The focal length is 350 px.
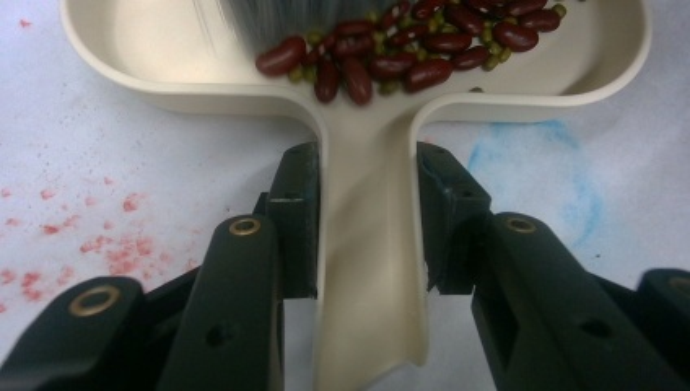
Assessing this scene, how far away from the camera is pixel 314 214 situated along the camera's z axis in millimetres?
74

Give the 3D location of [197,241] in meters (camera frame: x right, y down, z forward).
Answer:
(-0.045, 0.014, 0.108)

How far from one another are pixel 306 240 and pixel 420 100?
0.062 meters

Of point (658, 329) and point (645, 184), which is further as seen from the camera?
point (645, 184)

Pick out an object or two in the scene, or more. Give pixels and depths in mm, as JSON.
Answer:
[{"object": "dustpan", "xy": [370, 237], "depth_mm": 99}]

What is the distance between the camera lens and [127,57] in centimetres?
10.7

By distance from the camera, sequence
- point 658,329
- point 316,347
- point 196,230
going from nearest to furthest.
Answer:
point 658,329
point 316,347
point 196,230

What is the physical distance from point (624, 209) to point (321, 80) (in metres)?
0.106

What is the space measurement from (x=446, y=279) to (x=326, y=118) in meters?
0.058

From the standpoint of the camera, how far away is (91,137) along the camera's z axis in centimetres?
11.3

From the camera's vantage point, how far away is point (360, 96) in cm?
10.4

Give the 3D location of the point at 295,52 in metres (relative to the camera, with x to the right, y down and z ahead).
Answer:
(-0.014, -0.042, 0.105)

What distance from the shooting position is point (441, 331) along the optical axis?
0.105 metres

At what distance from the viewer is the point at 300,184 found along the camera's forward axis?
7.1cm

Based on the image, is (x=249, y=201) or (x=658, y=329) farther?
(x=249, y=201)

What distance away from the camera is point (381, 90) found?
10.7cm

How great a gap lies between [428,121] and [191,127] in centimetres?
7.5

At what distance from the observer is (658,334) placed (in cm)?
5.1
